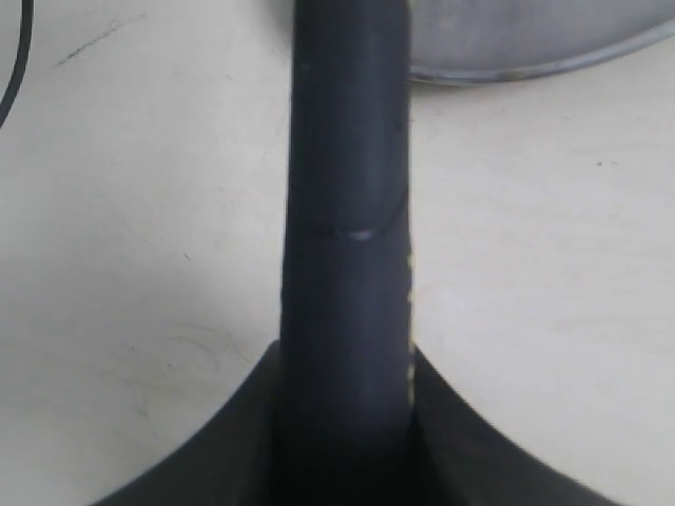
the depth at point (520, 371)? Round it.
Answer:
approx. 16 cm
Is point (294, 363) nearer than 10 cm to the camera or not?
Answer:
yep
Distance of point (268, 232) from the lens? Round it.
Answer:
approx. 21 cm
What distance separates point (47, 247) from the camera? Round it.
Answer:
approx. 27 cm
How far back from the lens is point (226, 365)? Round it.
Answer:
approx. 21 cm
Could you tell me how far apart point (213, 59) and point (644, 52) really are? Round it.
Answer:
approx. 18 cm
